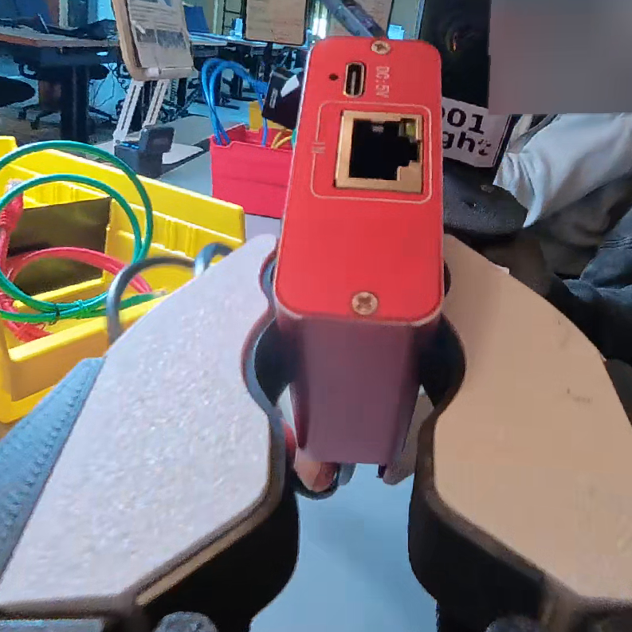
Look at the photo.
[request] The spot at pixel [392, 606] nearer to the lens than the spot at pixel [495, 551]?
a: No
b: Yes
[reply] a
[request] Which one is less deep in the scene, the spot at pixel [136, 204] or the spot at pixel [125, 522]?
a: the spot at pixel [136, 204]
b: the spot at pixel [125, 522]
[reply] b
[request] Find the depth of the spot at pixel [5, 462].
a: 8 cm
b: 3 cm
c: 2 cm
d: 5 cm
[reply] a
